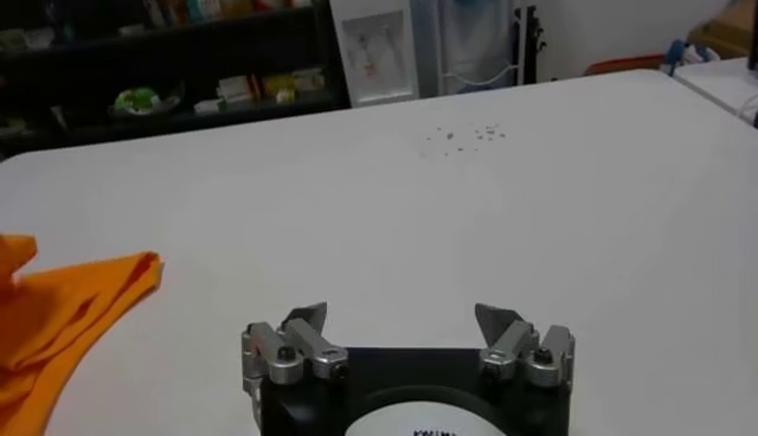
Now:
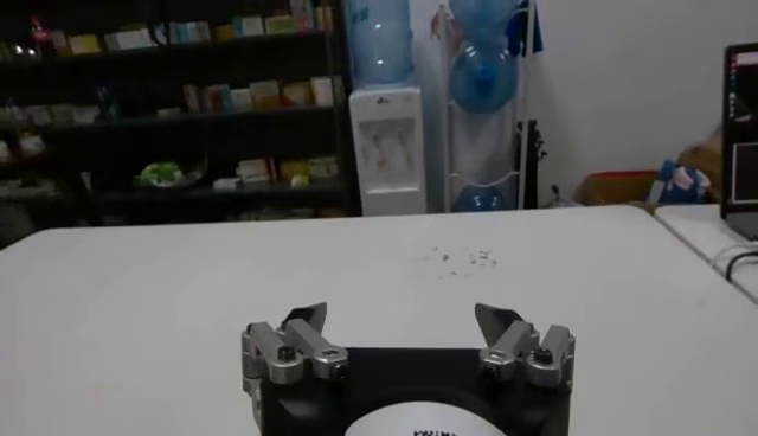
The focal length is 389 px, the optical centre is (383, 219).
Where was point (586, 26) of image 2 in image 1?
out of view
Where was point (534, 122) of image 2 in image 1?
[533, 8]
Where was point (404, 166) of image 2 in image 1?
[395, 68]
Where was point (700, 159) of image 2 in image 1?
[711, 35]
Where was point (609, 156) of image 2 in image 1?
[613, 42]
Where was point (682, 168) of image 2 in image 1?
[692, 47]
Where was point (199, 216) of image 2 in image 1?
hidden
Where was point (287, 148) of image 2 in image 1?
[267, 61]
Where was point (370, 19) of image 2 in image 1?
out of view
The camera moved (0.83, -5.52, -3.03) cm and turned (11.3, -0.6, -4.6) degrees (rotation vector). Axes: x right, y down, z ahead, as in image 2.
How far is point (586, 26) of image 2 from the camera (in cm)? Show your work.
Match in image 1: out of view, so can't triangulate
Depth ≈ 174.2 cm
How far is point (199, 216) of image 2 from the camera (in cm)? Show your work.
Match in image 1: hidden, so can't triangulate
Depth ≈ 222.3 cm
